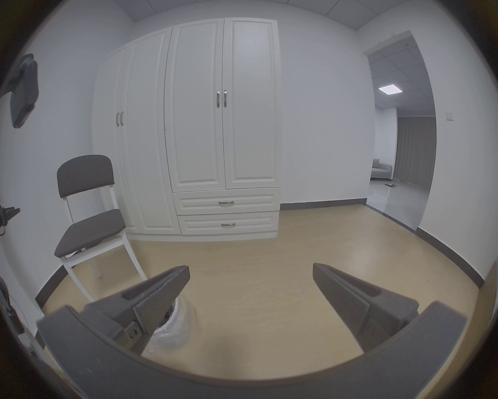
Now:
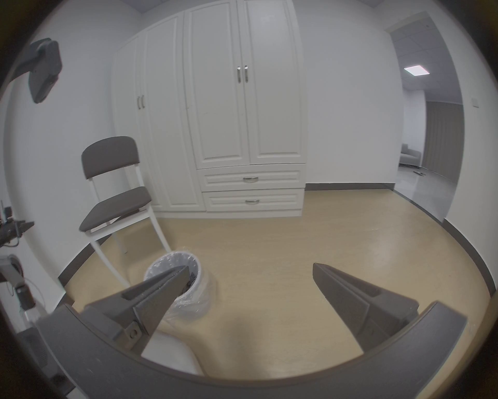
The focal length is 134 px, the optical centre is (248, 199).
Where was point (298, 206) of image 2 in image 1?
[274, 227]
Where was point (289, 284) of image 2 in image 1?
[268, 307]
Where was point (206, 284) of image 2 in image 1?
[185, 314]
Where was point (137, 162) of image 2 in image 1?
[112, 183]
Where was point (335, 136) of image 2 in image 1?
[309, 158]
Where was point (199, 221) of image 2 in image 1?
[174, 245]
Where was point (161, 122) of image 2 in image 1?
[138, 141]
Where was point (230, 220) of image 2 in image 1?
[206, 244]
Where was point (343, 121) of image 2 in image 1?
[316, 144]
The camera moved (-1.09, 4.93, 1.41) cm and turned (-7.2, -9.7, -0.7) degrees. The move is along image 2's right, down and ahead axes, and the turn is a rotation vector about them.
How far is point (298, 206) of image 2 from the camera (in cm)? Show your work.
Same point in image 1: (274, 227)
Lens distortion: small
Without the rotation = (274, 227) rotated by (7.2, 9.7, 0.7) degrees = (298, 211)
Parallax in y = 211 - 206 = 5 px, too small to triangulate
Depth ~ 102.5 cm
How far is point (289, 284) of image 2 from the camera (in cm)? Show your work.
Same point in image 1: (268, 307)
Lens distortion: too large to triangulate
Depth ~ 57.1 cm
